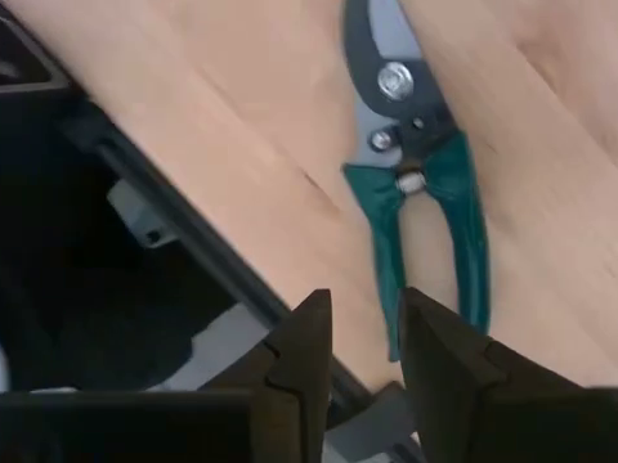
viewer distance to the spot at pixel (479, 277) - 0.171 m
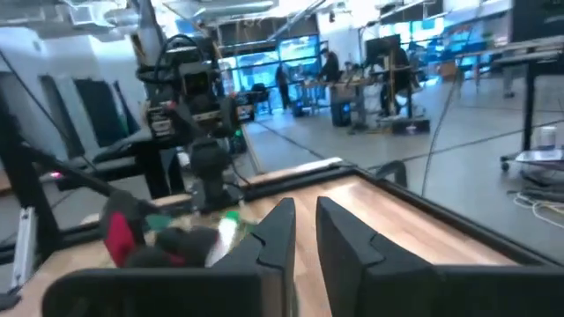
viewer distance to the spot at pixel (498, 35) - 4.758 m
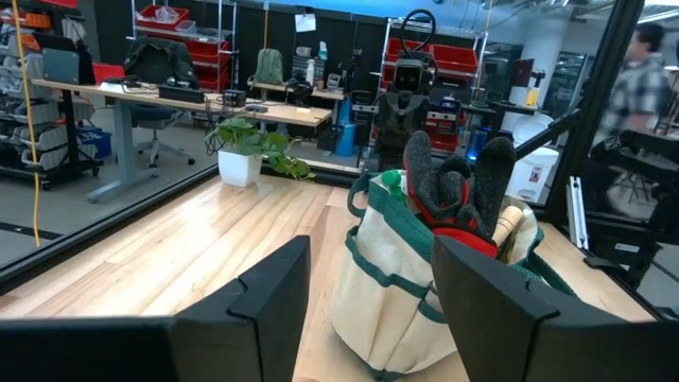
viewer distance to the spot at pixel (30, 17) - 2.181 m
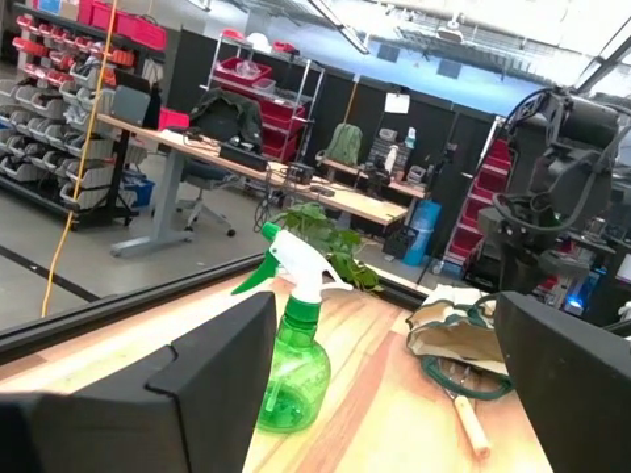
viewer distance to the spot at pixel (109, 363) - 0.402 m
